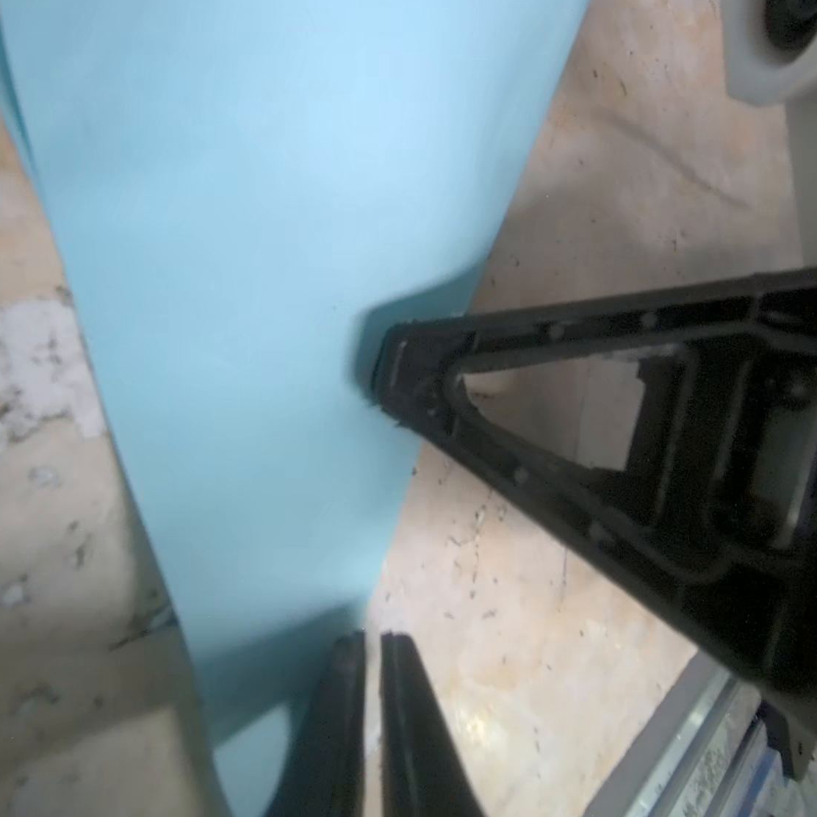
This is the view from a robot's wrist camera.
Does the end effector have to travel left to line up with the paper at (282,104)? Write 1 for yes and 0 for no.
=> 1
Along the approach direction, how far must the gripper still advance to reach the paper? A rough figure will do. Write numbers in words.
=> Thirty-two millimetres.
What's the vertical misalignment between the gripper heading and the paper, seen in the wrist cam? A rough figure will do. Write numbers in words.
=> Up by ninety millimetres.
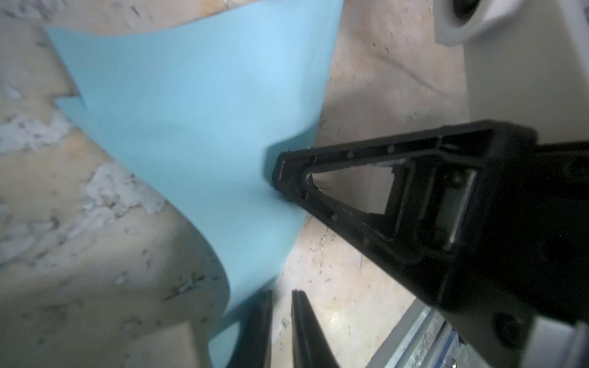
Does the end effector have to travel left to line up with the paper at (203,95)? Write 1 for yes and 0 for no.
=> 1
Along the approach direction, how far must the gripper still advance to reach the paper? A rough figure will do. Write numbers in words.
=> Twenty-one millimetres.
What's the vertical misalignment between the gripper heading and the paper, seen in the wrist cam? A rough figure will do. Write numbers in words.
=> Up by eighty-one millimetres.
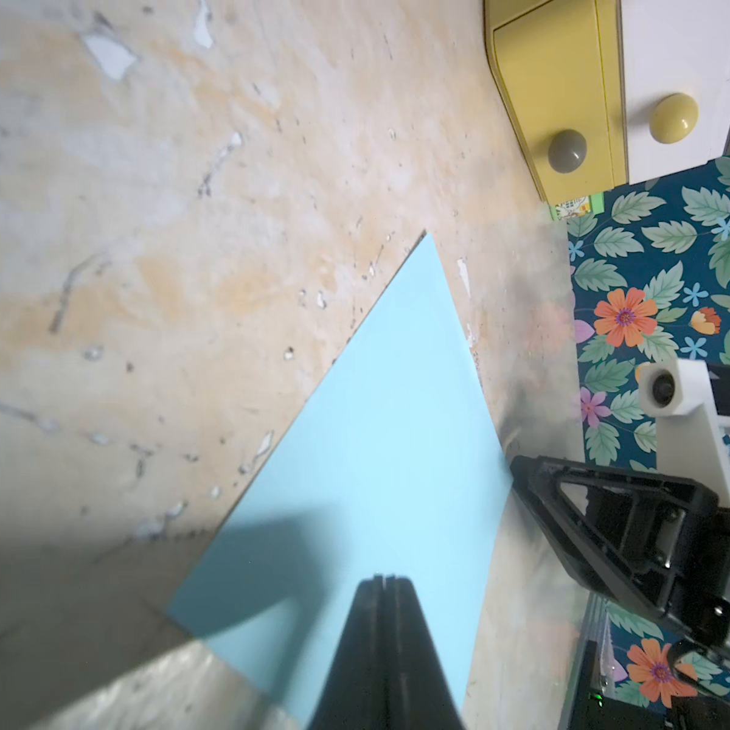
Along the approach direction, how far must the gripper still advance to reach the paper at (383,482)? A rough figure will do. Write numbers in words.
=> Thirty-five millimetres.
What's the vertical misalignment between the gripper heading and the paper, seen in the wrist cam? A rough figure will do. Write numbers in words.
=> Up by one millimetre.
